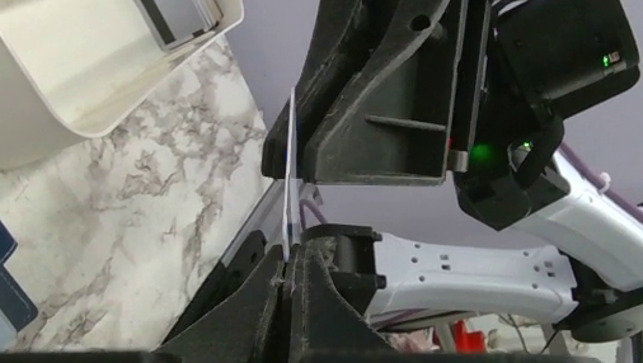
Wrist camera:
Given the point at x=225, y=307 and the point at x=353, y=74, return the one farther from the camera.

the point at x=353, y=74

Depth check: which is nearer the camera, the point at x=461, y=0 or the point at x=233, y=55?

the point at x=461, y=0

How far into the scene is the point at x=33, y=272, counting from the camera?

roughly 13.5 in

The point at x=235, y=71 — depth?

roughly 27.9 in

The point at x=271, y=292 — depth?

roughly 4.1 in

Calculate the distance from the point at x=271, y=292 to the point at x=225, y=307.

roughly 0.4 in

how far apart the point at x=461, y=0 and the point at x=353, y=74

roughly 2.1 in

